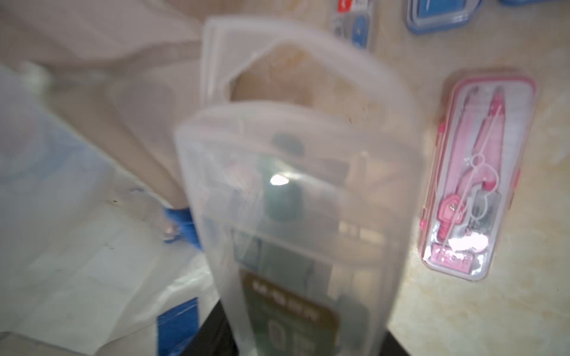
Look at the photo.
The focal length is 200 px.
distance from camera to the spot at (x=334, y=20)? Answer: 204mm
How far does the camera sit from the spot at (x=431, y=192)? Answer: 183mm
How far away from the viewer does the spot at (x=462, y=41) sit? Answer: 163mm
